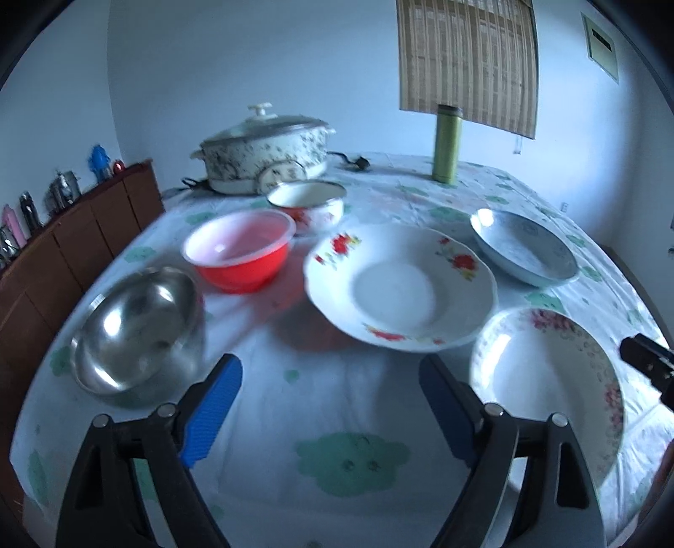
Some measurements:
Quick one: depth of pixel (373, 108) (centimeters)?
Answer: Pixel (373, 108) sits about 147.3cm away.
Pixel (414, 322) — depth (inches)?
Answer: Maybe 8.3in.
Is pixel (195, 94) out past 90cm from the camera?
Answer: yes
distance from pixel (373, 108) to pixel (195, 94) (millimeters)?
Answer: Close to 1395mm.
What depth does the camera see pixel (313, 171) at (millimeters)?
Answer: Approximately 481mm.
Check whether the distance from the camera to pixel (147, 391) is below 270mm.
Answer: yes
